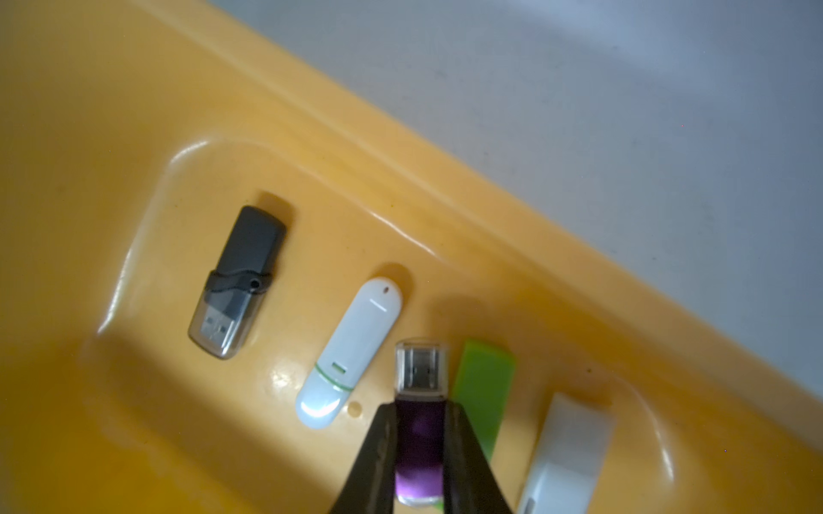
How long is the white drive, as best you can tell? I need it in inches.
About 2.4 in
How wide is the white drive, for grasping purposes? I need it in inches.
About 0.6 in
